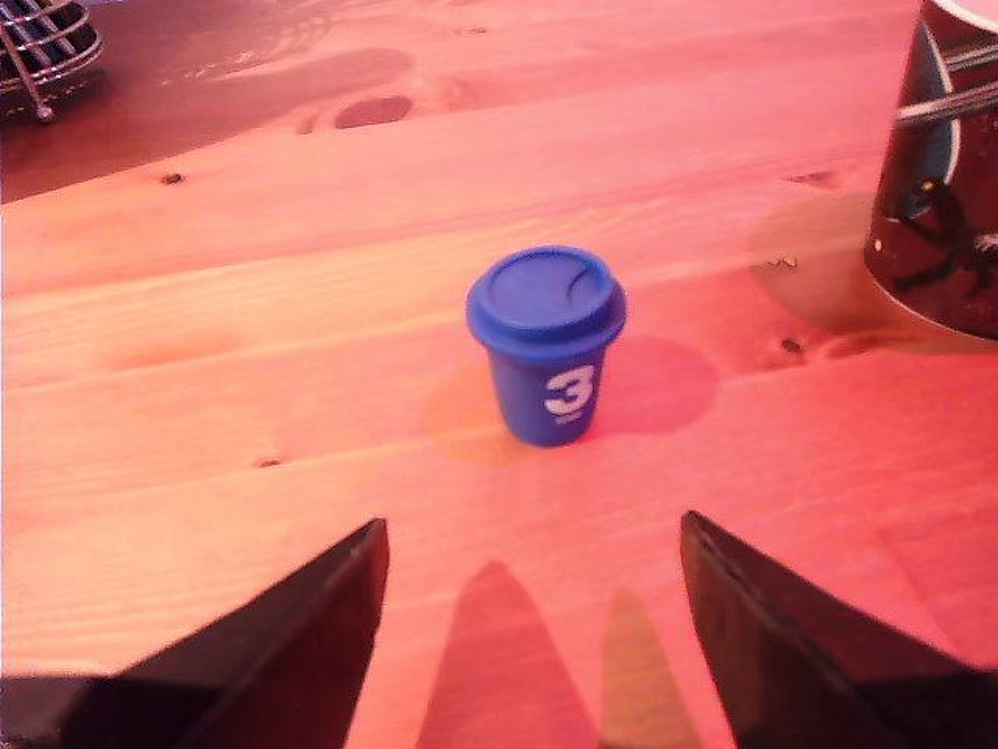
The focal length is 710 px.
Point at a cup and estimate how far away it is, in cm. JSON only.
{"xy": [549, 308], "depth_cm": 15.0}
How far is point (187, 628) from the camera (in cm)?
14.7
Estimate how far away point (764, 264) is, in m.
0.224
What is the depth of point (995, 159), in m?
0.165
